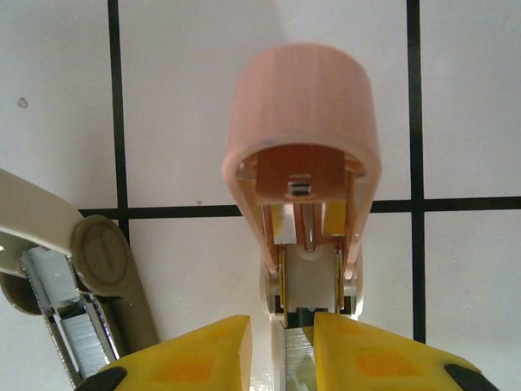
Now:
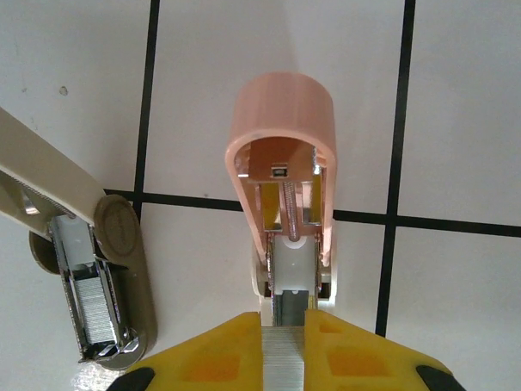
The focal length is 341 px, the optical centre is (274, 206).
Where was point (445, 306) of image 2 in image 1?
[490, 297]
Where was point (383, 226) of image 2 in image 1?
[408, 214]
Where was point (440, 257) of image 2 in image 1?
[479, 243]
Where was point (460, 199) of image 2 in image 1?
[495, 172]
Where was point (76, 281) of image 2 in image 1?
[63, 320]
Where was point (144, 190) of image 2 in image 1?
[130, 205]
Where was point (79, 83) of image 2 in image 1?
[39, 91]
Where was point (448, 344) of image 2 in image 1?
[498, 341]
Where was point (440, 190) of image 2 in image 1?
[471, 165]
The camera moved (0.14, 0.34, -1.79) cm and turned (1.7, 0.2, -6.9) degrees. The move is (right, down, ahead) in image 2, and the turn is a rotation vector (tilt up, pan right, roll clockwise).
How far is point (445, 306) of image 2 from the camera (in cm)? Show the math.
Same point in image 1: (490, 297)
Lens distortion: small
Without the rotation = (490, 297) rotated by (-1.7, -0.2, 6.9) degrees = (477, 333)
Parallax in x = 477 - 445 = 32 px
Pixels from centre = 477 - 274 = 203 px
Depth = (focal length * move right - pixels from centre * move ahead) / parallax = (341 * 0.14 - 203 * (-1.79)) / 32 = (47.74 - (-363.37)) / 32 = 411.11 / 32 = 12.8 cm
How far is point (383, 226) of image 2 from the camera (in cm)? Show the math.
Same point in image 1: (408, 214)
Lens distortion: small
Without the rotation = (408, 214) rotated by (-1.7, -0.2, 6.9) degrees = (404, 240)
Parallax in x = 404 - 383 = 21 px
Pixels from centre = 404 - 274 = 130 px
Depth = (focal length * move right - pixels from centre * move ahead) / parallax = (341 * 0.14 - 130 * (-1.79)) / 21 = (47.74 - (-232.7)) / 21 = 280.44 / 21 = 13.4 cm
